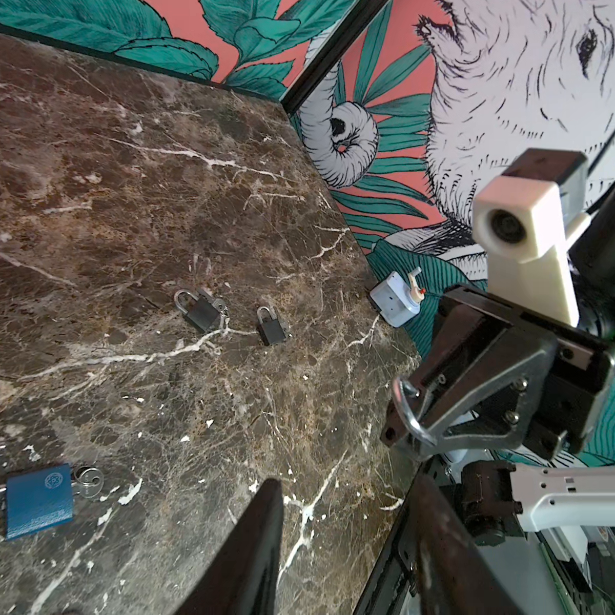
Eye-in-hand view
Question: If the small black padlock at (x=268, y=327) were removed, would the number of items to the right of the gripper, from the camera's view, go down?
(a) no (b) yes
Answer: a

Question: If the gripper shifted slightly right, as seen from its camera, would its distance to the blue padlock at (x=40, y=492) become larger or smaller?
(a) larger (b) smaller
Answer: a

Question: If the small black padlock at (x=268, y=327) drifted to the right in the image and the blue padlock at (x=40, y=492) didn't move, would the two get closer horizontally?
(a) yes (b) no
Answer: b

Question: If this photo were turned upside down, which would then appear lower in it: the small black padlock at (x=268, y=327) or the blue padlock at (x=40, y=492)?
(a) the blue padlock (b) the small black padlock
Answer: b

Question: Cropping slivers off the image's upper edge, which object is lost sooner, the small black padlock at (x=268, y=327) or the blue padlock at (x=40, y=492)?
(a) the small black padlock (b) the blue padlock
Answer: a

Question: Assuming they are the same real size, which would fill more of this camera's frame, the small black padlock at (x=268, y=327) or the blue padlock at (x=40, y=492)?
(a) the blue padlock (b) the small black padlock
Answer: a

